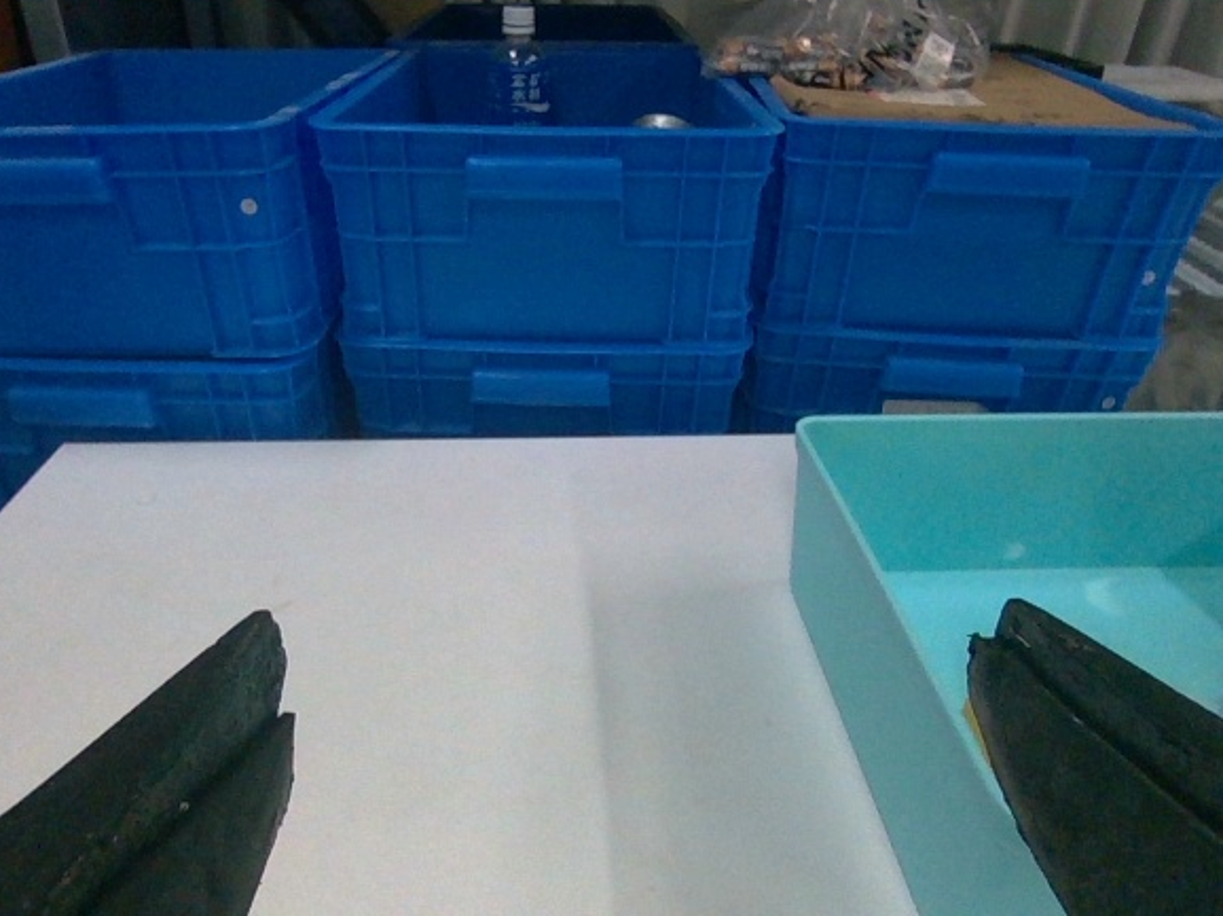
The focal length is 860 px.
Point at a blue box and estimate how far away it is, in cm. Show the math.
Position in the image: (595, 227)
Edge pixels: (335, 194), (760, 194)
Span in pixels = 760 − 335 = 425 px
Physical span ≈ 28.6 cm
Distance = focal length × physical span / span in pixels = 860 × 28.6 / 425 = 57.9 cm
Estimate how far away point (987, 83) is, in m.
0.792
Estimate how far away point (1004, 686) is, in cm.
9.7
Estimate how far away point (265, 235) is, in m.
0.551
